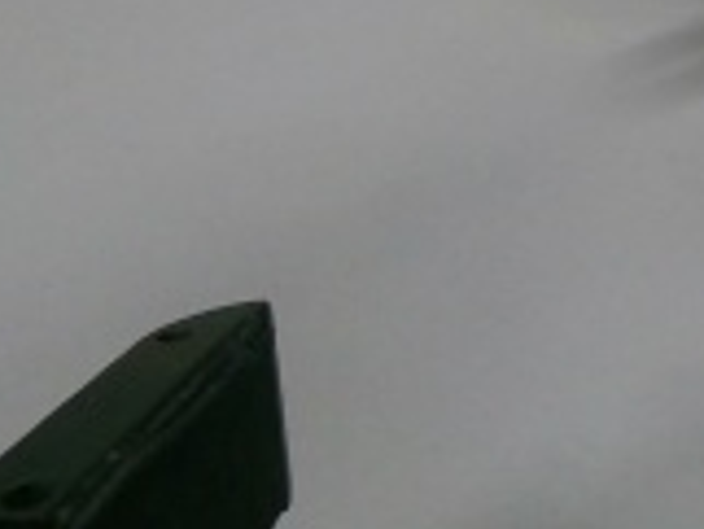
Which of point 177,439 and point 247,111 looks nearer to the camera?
point 177,439

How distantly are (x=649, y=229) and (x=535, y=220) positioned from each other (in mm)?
22

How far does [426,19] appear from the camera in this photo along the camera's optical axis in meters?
0.22

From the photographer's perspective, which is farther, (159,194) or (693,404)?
(159,194)

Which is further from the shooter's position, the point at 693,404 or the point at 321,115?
the point at 321,115

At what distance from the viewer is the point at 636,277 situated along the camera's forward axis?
170mm

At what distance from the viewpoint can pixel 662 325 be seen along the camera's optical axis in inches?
6.41

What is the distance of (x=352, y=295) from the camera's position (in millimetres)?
174

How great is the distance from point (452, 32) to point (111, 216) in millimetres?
84

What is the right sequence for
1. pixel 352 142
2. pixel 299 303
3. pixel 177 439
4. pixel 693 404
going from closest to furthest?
pixel 177 439
pixel 693 404
pixel 299 303
pixel 352 142

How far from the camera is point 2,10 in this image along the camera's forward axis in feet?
0.76

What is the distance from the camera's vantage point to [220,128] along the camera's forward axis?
8.01 inches

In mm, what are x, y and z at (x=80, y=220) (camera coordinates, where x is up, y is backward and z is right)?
(8, -191, -48)

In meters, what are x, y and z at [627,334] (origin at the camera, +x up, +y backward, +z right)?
(-0.012, -0.162, 0.048)

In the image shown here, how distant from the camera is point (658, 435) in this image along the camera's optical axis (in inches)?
5.89

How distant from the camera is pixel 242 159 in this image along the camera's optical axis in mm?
198

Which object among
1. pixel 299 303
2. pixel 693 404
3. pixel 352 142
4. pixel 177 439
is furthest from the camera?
pixel 352 142

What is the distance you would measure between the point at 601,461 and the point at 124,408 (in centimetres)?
9.1

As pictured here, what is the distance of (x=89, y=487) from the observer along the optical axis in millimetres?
71

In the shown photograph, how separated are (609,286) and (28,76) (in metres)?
0.13

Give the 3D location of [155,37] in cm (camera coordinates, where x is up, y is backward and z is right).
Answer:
(4.9, -22.3, -4.1)

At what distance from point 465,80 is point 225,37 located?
5.4 centimetres

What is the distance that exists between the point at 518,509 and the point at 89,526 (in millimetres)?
89
